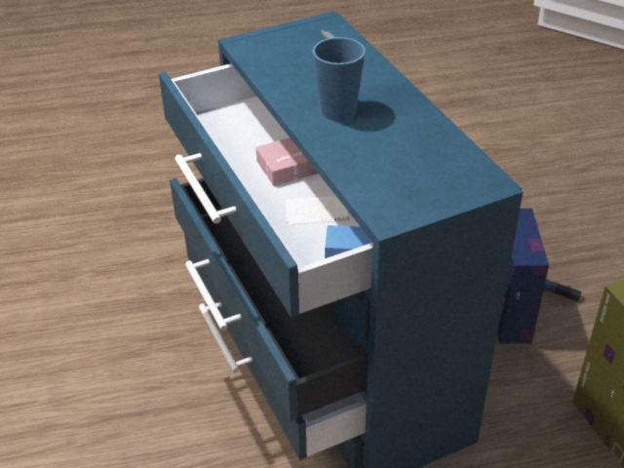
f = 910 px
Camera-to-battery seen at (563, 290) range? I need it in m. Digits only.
1.74
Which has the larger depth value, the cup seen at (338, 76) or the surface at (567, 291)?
surface at (567, 291)
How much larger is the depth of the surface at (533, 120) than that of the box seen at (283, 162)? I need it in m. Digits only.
0.87
